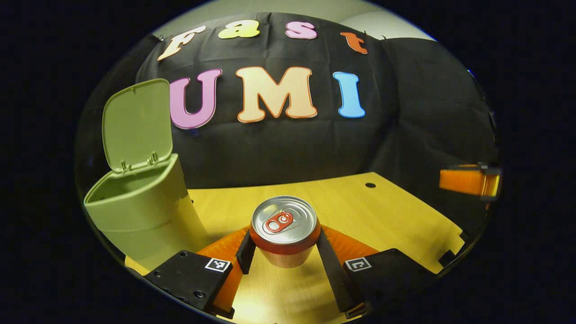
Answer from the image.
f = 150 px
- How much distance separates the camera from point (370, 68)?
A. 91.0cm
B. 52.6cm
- B. 52.6cm
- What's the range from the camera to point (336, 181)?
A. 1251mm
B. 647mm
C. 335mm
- B. 647mm
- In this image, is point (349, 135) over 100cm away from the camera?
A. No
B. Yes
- A. No
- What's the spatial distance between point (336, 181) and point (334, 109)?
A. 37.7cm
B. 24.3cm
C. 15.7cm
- A. 37.7cm
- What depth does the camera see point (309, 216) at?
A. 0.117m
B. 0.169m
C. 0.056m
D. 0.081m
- A. 0.117m
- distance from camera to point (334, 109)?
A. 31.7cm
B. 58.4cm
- B. 58.4cm
